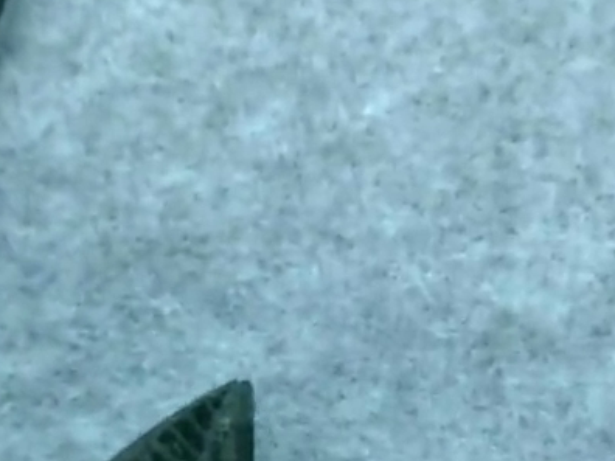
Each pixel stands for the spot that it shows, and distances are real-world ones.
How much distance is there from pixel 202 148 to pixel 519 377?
6.9 cm

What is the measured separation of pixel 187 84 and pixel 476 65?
51 mm

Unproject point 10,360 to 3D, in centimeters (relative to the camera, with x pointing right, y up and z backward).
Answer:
(-4.9, -2.2, -11.5)

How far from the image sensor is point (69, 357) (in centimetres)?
11.6

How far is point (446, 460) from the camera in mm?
122

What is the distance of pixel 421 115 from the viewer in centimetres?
12.5

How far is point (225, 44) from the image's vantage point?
0.122m

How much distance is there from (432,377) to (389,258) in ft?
0.074

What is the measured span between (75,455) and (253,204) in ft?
0.169

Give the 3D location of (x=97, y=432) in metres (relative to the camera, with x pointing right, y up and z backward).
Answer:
(-0.035, -0.034, -0.116)

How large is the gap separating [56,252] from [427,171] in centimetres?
6.5

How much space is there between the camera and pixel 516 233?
0.126 meters

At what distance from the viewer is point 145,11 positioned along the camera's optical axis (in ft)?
0.397

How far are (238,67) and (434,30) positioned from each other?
0.116ft

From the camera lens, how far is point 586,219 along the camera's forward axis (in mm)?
127

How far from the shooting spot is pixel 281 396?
120 millimetres

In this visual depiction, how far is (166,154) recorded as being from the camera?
0.393 feet

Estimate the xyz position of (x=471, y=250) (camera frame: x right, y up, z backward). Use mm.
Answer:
(29, -4, -125)
